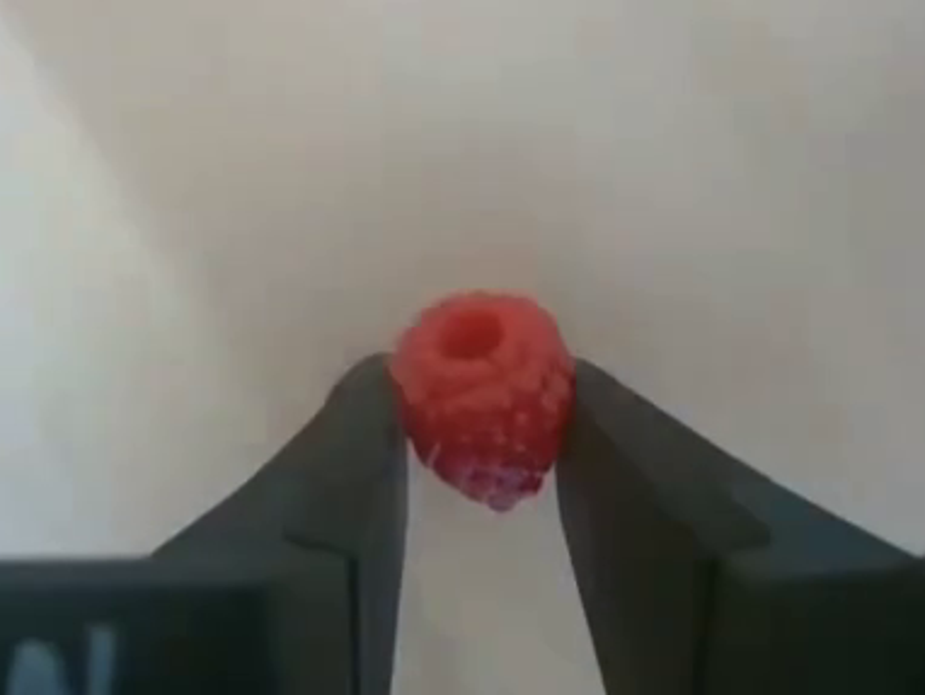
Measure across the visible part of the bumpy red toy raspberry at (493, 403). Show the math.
Physical span ≈ 2.4 cm
Edges: (442, 301), (536, 489)
Span in the image = √((536 − 442)² + (489 − 301)²) = 210 px
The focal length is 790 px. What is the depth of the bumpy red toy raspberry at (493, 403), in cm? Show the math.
Depth = focal length × physical span / span in the image = 790 × 2.4 / 210 = 9.0 cm
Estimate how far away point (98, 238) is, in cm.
11.6
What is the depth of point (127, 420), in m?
0.118
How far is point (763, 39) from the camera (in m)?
0.110
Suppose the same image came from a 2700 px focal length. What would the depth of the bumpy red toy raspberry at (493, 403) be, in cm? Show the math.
Depth = focal length × physical span / span in the image = 2700 × 2.4 / 210 = 30.9 cm
